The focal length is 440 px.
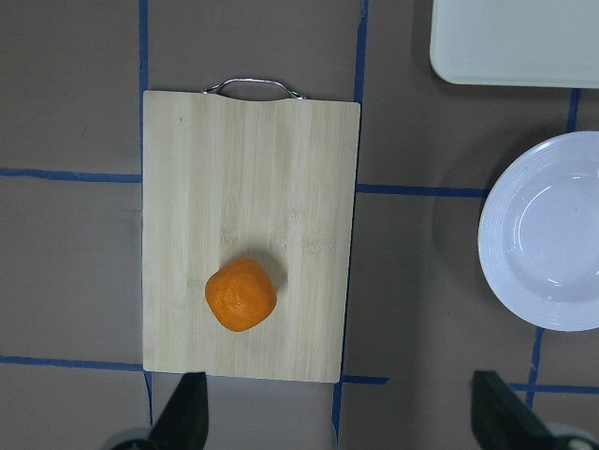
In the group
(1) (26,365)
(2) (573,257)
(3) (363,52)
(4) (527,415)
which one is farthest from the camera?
(1) (26,365)

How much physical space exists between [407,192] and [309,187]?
0.363 feet

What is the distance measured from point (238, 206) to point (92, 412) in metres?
0.323

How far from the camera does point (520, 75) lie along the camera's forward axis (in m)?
0.465

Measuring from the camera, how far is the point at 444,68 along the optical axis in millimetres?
463

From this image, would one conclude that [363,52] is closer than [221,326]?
Yes

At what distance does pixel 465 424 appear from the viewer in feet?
1.776

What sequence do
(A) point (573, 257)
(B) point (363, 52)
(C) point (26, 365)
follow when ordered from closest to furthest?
1. (B) point (363, 52)
2. (A) point (573, 257)
3. (C) point (26, 365)

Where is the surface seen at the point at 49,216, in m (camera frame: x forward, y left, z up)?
(0.502, 0.296, 0.009)

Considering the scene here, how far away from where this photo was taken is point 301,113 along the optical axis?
1.546 ft

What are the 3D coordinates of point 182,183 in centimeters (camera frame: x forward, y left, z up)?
(48.5, 13.7, 4.5)

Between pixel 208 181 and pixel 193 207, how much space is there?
0.034m

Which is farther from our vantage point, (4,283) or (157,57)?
(4,283)

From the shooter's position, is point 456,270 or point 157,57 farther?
point 456,270

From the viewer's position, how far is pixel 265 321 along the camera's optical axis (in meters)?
0.511

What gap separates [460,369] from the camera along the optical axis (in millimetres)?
529

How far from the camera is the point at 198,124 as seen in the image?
475mm

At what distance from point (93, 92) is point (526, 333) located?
0.566m

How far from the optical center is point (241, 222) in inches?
19.34

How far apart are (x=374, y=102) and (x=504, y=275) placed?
9.43 inches

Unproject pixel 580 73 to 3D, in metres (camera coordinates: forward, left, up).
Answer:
(0.463, -0.291, 0.159)

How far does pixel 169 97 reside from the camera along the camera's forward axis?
471 millimetres

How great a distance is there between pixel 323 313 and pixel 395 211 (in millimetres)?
144
